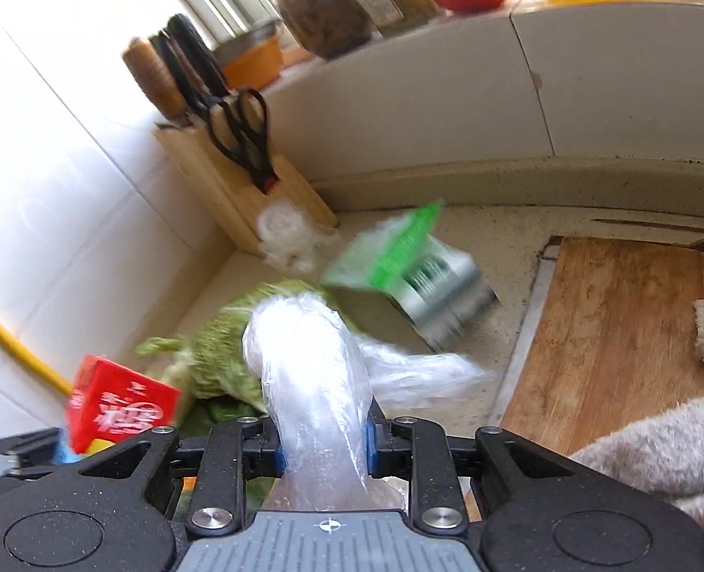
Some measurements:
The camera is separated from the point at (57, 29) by 31.2cm.
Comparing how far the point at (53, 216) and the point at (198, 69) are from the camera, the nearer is the point at (198, 69).
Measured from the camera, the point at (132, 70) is 26.3cm away.
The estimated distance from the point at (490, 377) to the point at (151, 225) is 44.4cm.
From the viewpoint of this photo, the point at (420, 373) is 14.3cm away.
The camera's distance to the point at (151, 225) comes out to 46.4cm.
